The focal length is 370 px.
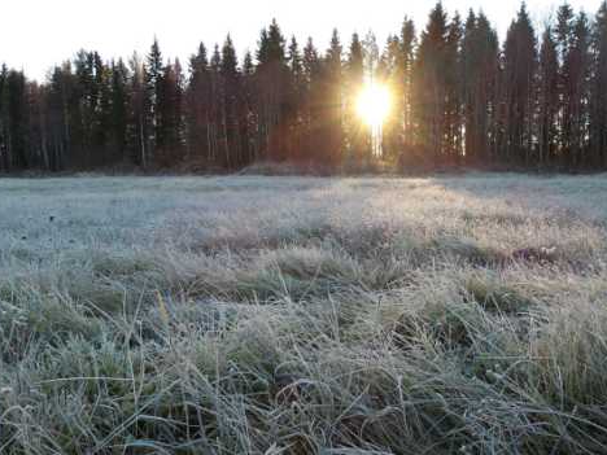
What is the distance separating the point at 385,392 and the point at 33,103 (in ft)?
172

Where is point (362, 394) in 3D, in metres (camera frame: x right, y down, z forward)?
(0.17, 0.48, 1.06)

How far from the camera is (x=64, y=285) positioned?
89.7 inches

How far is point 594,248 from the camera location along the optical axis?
8.82 feet

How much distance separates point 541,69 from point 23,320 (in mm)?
33756

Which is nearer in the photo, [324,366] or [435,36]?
[324,366]

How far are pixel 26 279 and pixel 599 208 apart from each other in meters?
7.36

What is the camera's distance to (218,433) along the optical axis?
107 centimetres

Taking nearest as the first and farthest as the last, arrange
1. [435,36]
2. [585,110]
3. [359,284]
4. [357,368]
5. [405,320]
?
[357,368], [405,320], [359,284], [585,110], [435,36]

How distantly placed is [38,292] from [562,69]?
3449 centimetres

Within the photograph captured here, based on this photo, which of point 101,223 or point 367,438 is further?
point 101,223

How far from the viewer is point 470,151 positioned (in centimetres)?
2904

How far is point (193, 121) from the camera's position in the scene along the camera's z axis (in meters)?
36.7

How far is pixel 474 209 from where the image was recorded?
5.83 meters

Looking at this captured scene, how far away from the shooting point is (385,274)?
2413mm

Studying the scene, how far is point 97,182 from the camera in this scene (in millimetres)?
20606

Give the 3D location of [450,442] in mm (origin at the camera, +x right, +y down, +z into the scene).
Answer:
(392, 571, 952)

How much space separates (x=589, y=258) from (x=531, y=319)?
1.77 m

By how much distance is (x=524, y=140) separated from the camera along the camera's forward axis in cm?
2782

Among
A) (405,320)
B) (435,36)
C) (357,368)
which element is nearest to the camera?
(357,368)

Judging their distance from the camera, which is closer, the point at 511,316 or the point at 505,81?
the point at 511,316

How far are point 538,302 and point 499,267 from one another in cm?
94

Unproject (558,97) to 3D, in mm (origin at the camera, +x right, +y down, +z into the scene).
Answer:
(19511, -9924, 26612)
